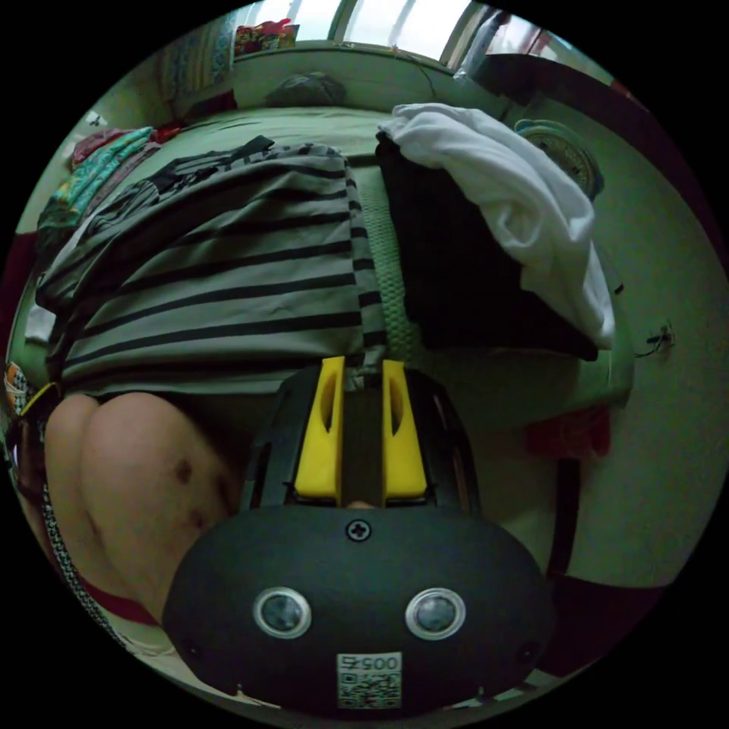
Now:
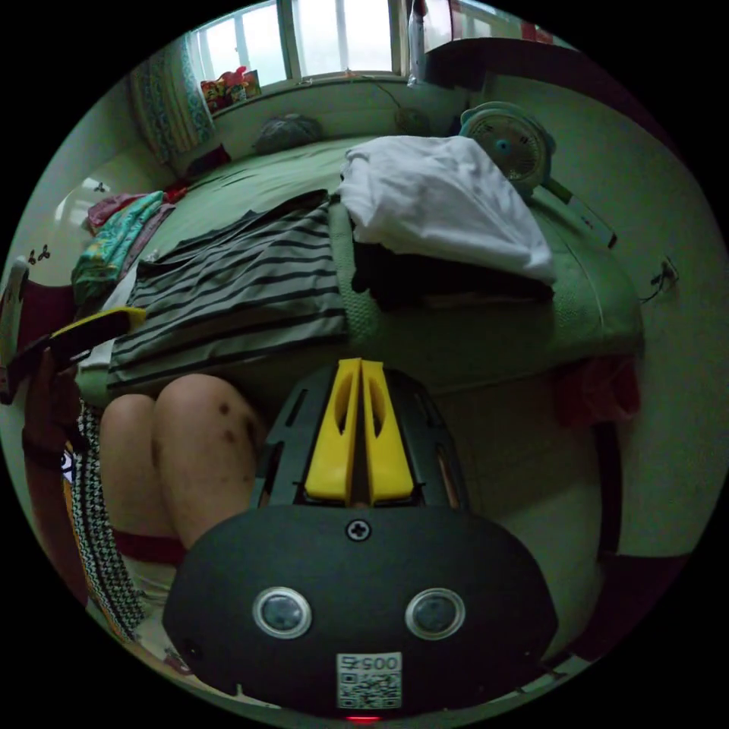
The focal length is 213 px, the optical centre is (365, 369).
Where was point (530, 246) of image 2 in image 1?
[601, 304]
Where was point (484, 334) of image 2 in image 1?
[521, 387]
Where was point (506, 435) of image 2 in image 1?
[478, 457]
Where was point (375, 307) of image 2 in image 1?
[412, 333]
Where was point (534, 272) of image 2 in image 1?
[601, 340]
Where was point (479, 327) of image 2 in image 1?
[520, 379]
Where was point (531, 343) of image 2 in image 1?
[554, 397]
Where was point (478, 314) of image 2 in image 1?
[525, 364]
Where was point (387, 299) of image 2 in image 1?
[447, 336]
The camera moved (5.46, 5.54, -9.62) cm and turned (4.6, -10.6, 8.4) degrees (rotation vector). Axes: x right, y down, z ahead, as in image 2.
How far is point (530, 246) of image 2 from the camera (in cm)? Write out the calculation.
Same point in image 1: (601, 304)
Lens distortion: too large to triangulate
Estimated depth ≈ 19.0 cm
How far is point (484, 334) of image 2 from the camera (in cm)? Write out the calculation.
Same point in image 1: (521, 387)
Lens distortion: too large to triangulate
Estimated depth ≈ 26.6 cm
